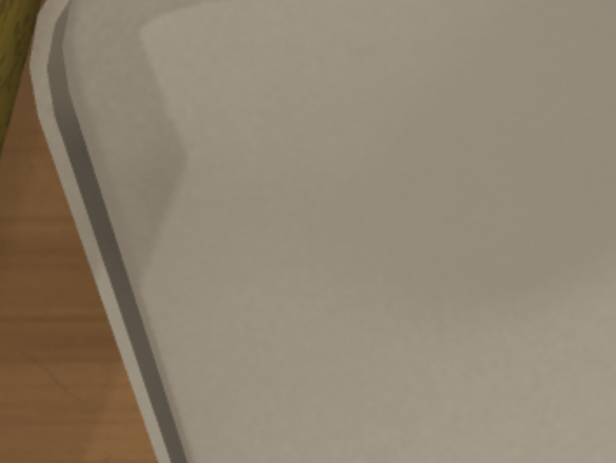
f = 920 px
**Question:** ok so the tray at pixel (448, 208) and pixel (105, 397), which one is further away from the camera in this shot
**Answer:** pixel (105, 397)

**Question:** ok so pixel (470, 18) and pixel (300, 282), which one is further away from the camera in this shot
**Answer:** pixel (300, 282)

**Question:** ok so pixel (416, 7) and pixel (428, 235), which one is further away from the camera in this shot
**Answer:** pixel (428, 235)

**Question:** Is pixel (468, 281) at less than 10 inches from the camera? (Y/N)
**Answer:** Y

